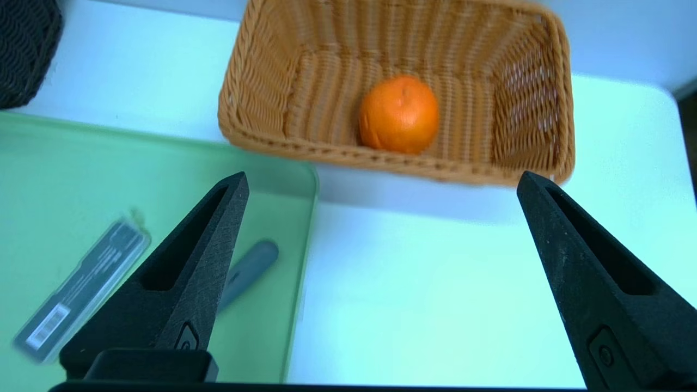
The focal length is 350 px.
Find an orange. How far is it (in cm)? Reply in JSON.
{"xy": [399, 114], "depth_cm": 30.1}
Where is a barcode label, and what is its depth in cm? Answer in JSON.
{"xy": [48, 325], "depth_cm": 29.0}
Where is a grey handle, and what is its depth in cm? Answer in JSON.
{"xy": [251, 267], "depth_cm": 31.0}
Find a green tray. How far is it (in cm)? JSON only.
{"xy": [65, 163], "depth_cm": 35.1}
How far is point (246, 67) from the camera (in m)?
0.308
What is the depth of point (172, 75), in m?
0.398
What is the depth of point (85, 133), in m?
0.362
